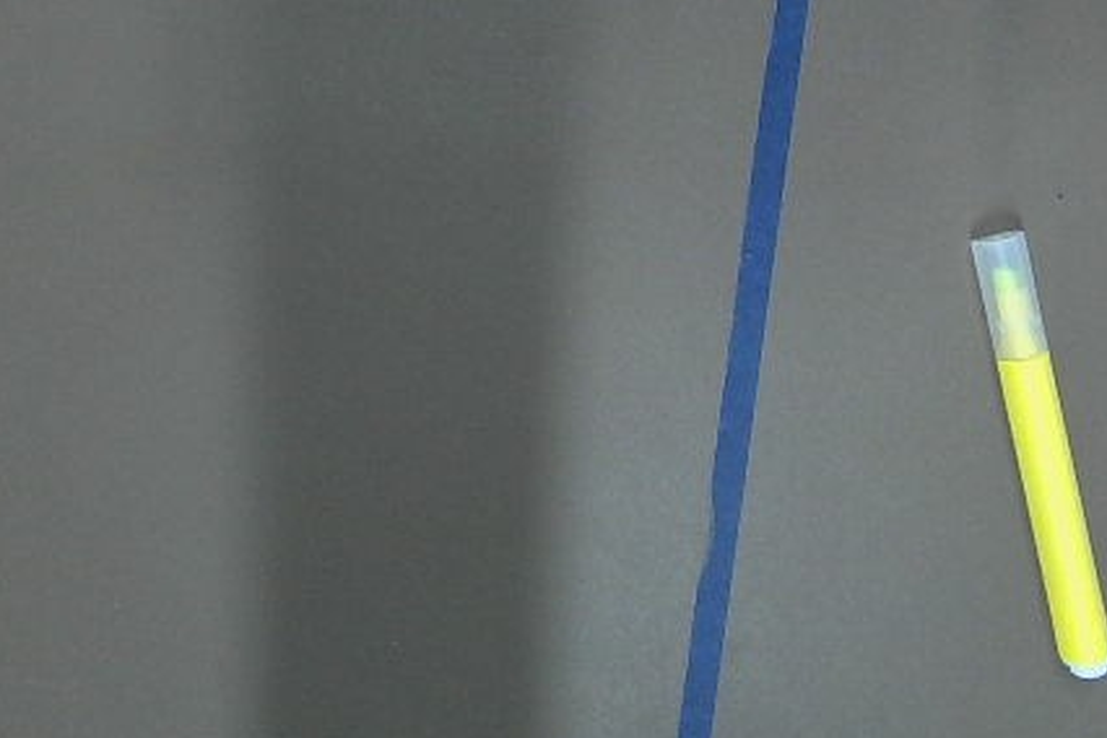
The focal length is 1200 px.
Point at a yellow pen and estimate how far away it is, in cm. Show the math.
Pixel: (1043, 453)
Edge pixels: (994, 226), (1091, 675)
Apparent size = √((1091 − 994)² + (675 − 226)²) = 459 px
Real size ≈ 13.4 cm
Distance from the camera = focal length × real size / apparent size = 1200 × 13.4 / 459 = 35.0 cm
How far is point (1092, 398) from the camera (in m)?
0.345
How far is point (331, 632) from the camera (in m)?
0.351
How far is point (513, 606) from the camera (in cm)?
35.0
